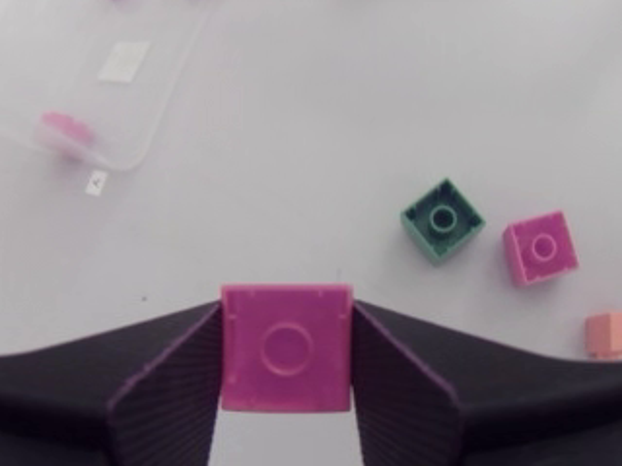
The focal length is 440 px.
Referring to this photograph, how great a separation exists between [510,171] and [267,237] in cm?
14.5

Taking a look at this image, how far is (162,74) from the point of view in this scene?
30.3cm

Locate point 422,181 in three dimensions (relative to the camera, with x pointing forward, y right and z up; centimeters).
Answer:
(24.2, 6.3, 2.8)

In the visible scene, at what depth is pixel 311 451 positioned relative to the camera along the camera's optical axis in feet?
0.706

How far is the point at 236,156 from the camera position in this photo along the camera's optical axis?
0.271m

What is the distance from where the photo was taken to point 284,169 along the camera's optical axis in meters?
0.261

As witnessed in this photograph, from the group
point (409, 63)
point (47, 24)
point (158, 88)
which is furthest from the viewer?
point (158, 88)

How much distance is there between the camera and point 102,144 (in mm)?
297

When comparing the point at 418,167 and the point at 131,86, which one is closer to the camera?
the point at 418,167

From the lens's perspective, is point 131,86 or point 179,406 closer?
point 179,406

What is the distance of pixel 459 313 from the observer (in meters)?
0.219

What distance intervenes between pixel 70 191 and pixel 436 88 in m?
0.268

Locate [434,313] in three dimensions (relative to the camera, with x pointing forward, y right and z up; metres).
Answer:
(0.222, 0.064, -0.043)

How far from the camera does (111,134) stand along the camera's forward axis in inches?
11.70

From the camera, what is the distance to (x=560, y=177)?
0.225 m

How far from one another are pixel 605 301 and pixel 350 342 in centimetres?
18.5

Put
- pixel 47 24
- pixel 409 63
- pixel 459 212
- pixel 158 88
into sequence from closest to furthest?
1. pixel 47 24
2. pixel 459 212
3. pixel 409 63
4. pixel 158 88

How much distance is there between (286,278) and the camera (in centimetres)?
24.3

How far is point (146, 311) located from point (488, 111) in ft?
0.792

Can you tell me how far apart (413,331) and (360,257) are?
16.0 centimetres

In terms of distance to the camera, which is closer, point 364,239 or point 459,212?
point 459,212

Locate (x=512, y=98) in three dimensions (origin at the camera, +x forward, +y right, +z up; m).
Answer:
(0.242, 0.125, 0.080)

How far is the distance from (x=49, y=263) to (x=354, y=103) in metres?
0.242
